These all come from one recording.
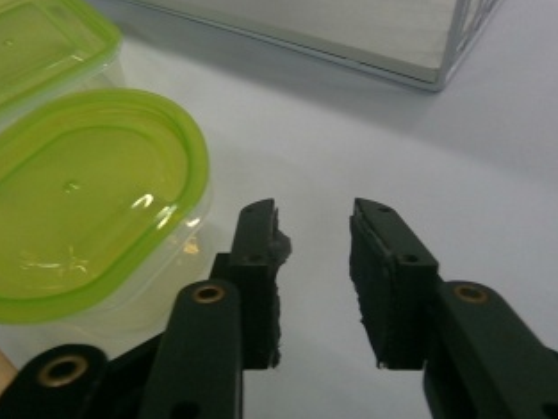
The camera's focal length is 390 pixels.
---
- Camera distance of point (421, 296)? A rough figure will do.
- 7 centimeters
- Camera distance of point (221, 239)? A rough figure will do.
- 20 centimeters
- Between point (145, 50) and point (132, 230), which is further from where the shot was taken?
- point (145, 50)
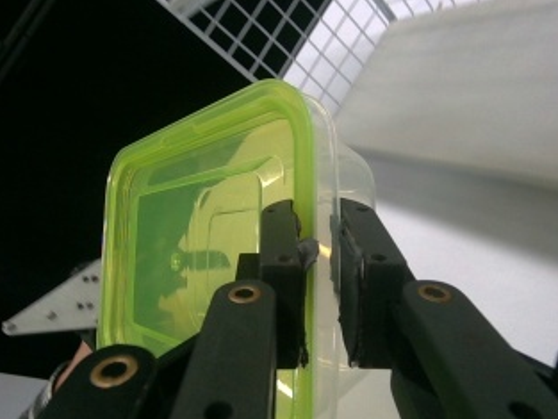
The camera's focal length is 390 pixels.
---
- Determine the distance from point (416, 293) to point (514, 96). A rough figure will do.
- 24 centimeters
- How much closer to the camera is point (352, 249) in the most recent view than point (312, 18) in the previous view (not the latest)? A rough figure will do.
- 19 centimeters
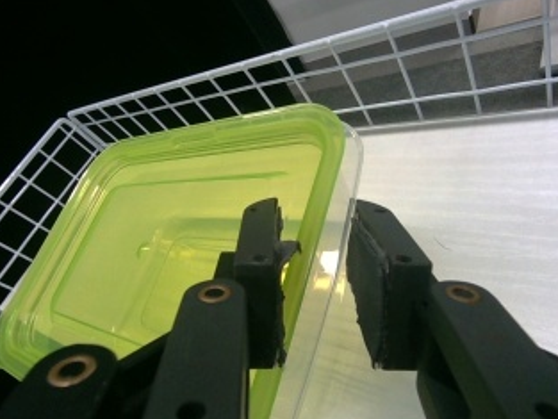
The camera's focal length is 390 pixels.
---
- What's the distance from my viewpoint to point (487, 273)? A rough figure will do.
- 12 centimeters
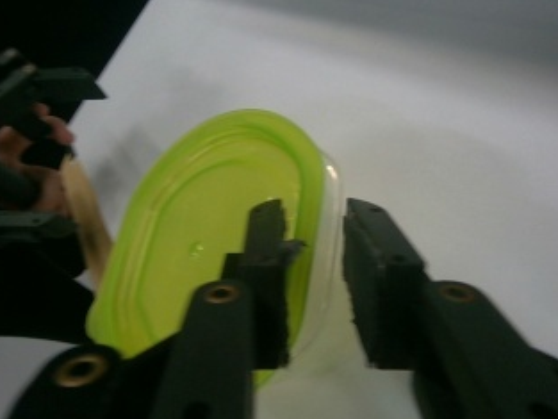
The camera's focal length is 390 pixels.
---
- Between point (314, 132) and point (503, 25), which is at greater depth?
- point (314, 132)
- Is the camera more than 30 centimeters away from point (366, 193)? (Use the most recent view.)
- no
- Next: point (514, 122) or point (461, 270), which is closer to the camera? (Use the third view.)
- point (461, 270)
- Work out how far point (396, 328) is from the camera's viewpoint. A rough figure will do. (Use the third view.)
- 7 centimeters
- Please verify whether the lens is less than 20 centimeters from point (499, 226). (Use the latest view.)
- yes
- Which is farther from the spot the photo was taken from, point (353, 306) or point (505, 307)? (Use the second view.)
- point (505, 307)
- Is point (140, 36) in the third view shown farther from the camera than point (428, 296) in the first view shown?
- yes
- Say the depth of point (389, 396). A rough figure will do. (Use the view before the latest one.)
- 12 centimeters
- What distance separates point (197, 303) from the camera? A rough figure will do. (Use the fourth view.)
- 7 centimeters
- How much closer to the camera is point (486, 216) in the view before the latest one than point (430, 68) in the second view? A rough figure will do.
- 19 centimeters
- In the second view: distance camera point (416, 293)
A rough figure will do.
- 7 centimeters
